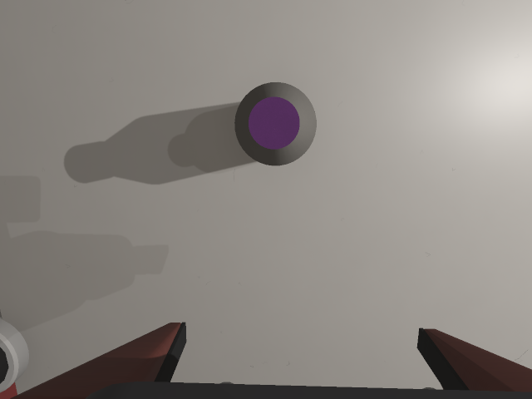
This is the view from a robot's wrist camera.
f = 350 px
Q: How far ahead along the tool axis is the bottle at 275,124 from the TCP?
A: about 0.11m
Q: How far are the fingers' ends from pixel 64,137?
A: about 0.36m
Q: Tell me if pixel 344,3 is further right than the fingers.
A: yes
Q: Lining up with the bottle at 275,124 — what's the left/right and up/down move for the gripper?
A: 0.01m left; 0.07m up
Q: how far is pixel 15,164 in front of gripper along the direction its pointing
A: about 0.27m
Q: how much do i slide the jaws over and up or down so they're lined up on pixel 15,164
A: 0.28m left; 0.03m up
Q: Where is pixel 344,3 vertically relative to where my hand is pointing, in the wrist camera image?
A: 0.18m up
